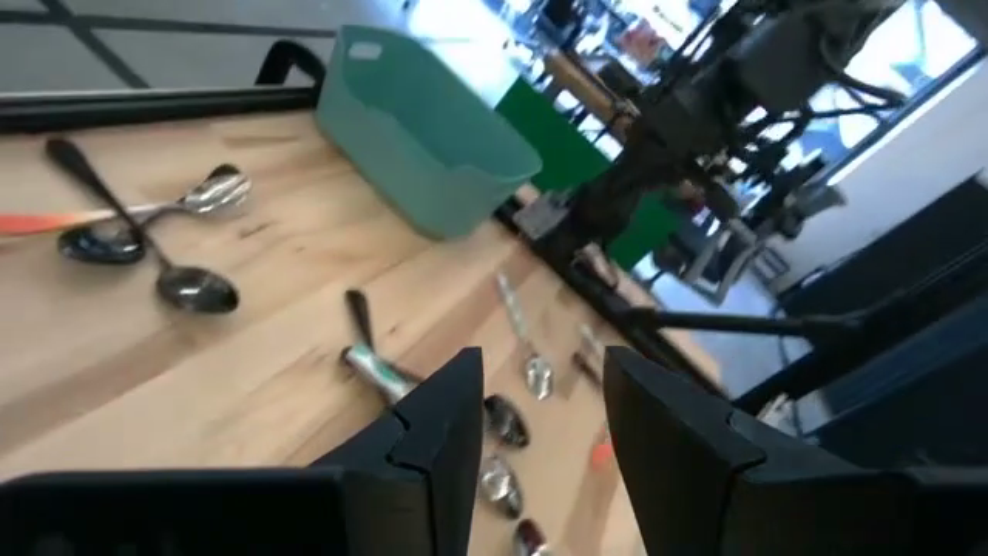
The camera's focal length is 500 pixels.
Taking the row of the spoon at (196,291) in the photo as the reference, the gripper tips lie below it.
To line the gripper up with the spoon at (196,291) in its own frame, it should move 23.0cm to the left and 7.3cm down.
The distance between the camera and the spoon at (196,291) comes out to 36.0cm.
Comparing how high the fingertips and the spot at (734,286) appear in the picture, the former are lower.
